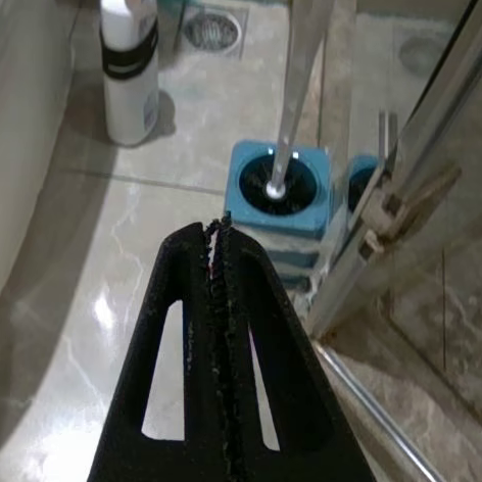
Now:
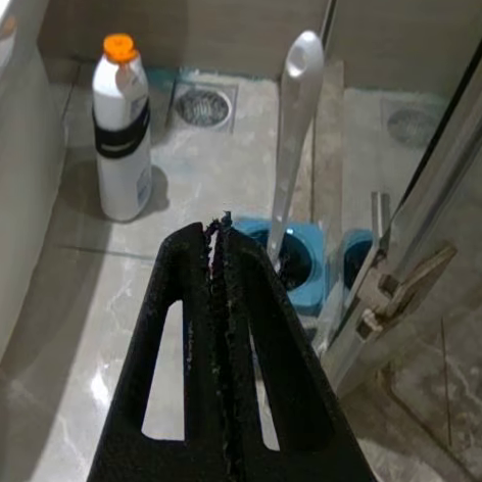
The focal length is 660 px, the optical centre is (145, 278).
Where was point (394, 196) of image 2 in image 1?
[401, 116]
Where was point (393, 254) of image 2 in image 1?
[397, 176]
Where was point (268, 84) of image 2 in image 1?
[279, 8]
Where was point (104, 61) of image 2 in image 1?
out of view
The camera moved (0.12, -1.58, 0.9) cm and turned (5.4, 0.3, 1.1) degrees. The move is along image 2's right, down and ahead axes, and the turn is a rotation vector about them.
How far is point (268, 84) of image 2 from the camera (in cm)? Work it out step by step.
Match in image 1: (279, 8)
Lens distortion: small
With the camera's turn undone = (279, 8) rotated by (-5.4, -0.3, -1.1) degrees = (267, 76)
Parallax in y = 76 - 84 = -8 px, too small to triangulate
Depth ≈ 102.8 cm
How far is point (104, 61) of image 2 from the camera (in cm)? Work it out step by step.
Match in image 1: out of view, so can't triangulate
Depth ≈ 70.0 cm
